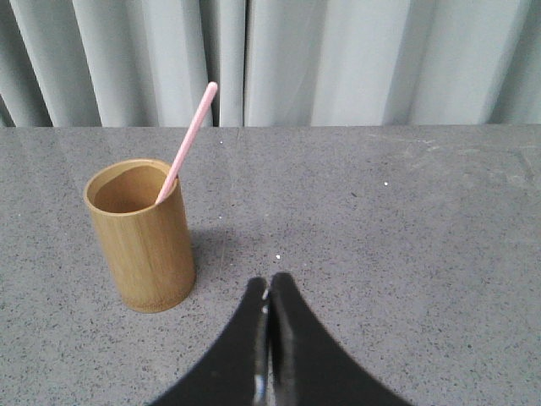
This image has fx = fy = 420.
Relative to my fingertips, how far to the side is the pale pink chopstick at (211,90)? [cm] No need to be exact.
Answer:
Left: 5 cm
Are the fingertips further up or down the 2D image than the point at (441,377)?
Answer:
Up
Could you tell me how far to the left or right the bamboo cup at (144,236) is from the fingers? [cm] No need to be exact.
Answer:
Left: 11 cm
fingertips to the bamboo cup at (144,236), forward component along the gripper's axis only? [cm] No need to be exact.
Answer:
About 21 cm
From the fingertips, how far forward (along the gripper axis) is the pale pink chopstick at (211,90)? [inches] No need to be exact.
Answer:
About 10 in
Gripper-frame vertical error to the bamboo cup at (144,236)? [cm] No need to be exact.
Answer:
Down: 9 cm
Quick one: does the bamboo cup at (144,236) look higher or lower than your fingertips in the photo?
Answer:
Higher
